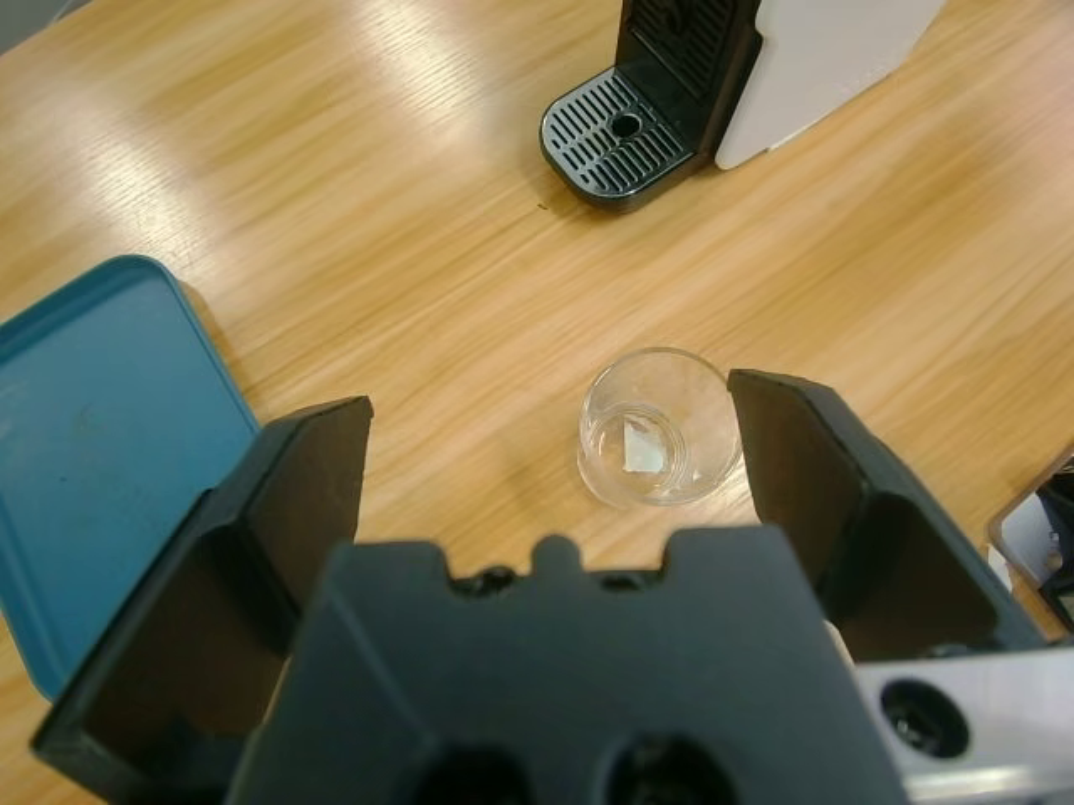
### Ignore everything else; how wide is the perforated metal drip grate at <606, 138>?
7.4cm

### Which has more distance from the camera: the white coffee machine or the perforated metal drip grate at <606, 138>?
the perforated metal drip grate

